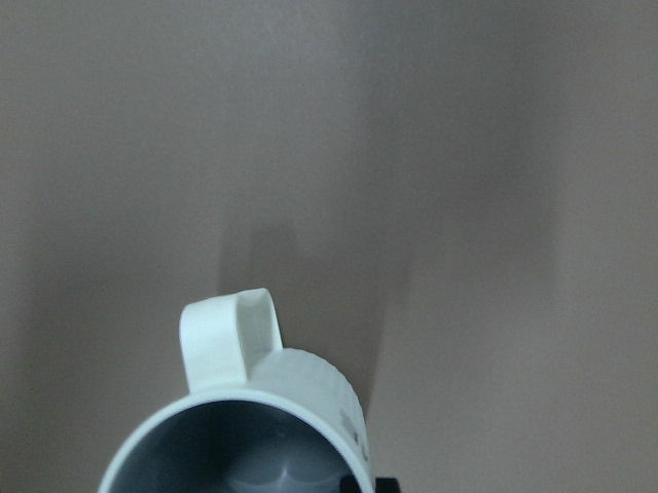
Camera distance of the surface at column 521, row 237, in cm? About 22.8 cm from the camera.
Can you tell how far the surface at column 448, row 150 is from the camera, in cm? Estimated at 22.7 cm.
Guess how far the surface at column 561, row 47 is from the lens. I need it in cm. About 22.5 cm.
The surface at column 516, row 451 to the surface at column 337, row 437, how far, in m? 0.115 m or so.
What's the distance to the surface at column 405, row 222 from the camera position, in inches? Somewhere near 9.0 in.
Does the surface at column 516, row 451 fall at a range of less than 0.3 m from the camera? yep
